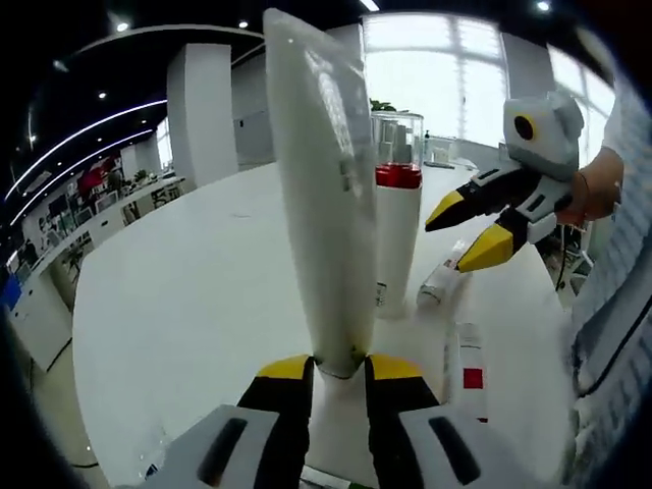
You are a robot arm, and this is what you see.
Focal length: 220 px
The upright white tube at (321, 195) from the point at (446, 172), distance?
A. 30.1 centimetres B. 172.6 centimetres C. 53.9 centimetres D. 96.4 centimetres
D
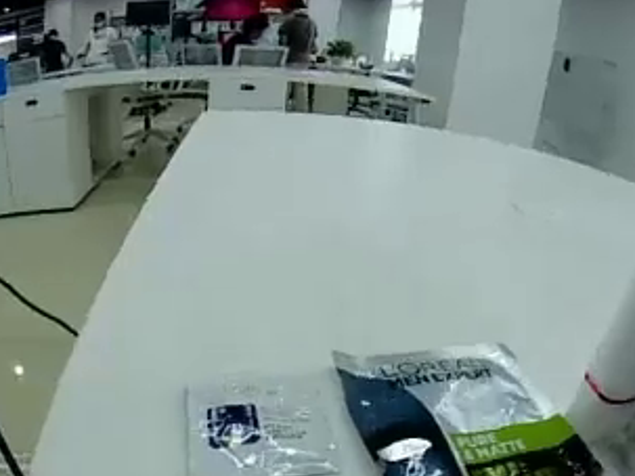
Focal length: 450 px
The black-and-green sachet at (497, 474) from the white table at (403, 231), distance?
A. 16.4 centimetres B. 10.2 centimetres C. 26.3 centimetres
C
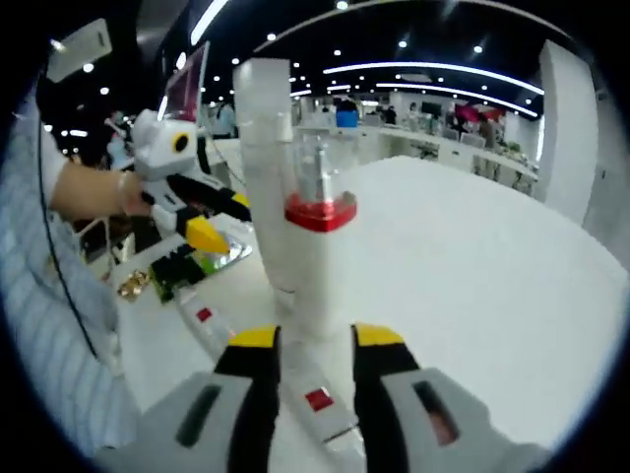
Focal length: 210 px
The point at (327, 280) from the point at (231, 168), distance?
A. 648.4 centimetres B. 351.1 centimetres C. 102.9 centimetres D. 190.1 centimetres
D
